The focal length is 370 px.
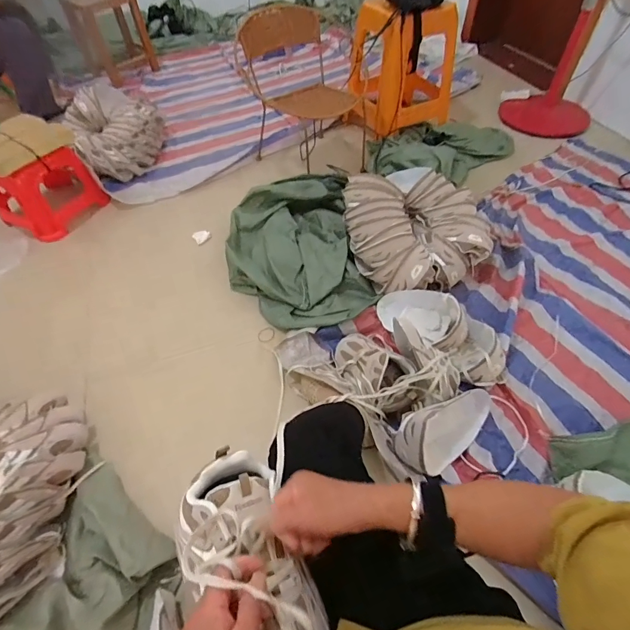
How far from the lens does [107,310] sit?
1.212 m

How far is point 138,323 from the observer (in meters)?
1.207

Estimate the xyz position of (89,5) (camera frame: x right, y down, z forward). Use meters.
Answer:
(-1.145, -1.570, 1.903)

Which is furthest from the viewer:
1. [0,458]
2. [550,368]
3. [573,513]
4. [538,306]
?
[538,306]

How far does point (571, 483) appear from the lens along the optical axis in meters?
0.710

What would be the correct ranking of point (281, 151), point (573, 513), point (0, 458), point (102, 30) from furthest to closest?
point (102, 30) → point (281, 151) → point (0, 458) → point (573, 513)

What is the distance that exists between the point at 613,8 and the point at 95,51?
2.376m

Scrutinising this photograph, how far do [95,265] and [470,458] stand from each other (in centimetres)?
127.3

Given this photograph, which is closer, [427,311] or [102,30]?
[427,311]

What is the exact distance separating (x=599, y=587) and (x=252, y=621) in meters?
0.274

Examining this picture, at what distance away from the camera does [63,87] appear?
207.0cm

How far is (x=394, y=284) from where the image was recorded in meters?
1.062

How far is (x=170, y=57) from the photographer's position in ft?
7.394

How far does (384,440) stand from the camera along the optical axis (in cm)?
81.6

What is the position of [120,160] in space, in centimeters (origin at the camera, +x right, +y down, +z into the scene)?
(-77.5, -61.6, 149.4)

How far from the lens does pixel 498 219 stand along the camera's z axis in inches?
51.92

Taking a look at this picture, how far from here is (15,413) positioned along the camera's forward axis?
0.796 metres

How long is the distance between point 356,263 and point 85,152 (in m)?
1.125

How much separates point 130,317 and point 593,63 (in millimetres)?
2099

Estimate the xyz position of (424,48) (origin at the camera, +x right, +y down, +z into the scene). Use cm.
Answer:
(60.9, -148.2, 208.3)

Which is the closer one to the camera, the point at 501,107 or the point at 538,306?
the point at 538,306

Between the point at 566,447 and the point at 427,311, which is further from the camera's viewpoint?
the point at 427,311

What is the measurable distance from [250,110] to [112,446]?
164.4cm
